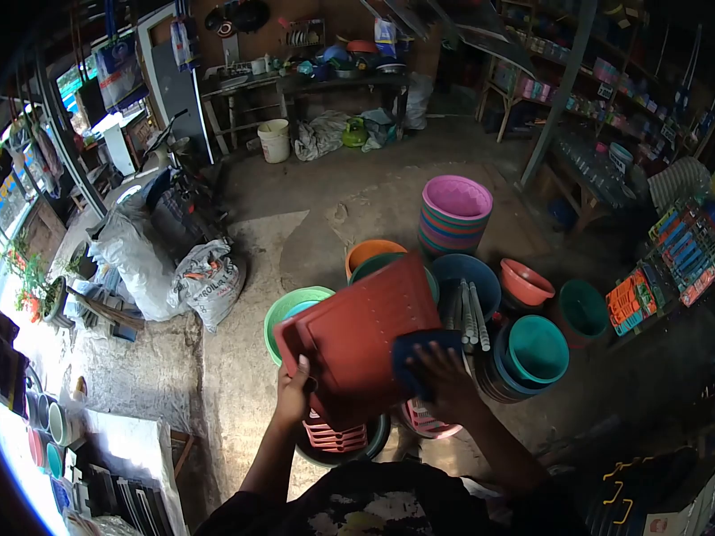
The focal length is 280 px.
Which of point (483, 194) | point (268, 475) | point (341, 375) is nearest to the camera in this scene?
point (268, 475)

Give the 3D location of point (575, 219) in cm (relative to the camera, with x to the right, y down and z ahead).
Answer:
(176.7, -41.4, 170.8)

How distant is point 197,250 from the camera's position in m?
1.522

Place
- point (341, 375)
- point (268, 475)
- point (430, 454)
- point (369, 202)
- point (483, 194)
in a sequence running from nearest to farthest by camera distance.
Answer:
point (268, 475) < point (341, 375) < point (430, 454) < point (483, 194) < point (369, 202)

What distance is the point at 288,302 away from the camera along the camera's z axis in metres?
1.203

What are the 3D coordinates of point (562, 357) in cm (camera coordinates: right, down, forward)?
(90.9, 40.7, 93.4)

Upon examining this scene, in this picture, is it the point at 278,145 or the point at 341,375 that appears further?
the point at 278,145

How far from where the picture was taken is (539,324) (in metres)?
1.055

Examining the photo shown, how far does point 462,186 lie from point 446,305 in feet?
2.515

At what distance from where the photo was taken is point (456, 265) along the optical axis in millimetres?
1389

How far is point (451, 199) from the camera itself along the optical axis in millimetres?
1579

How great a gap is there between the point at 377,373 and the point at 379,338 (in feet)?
0.225

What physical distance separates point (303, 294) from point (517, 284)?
1.049m

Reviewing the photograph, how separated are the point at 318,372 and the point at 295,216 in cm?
177.8

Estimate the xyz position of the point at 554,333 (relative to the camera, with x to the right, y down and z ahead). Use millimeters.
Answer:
(907, 306, 1016)

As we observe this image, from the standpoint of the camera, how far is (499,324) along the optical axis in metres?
1.275

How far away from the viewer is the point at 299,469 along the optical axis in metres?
1.110

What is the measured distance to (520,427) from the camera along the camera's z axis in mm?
1166

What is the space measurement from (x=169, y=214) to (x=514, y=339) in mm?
2109

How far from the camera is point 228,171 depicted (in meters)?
2.409

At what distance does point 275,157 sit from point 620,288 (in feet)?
9.583

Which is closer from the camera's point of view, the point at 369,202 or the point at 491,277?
the point at 491,277

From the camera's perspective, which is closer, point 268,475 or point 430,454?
point 268,475
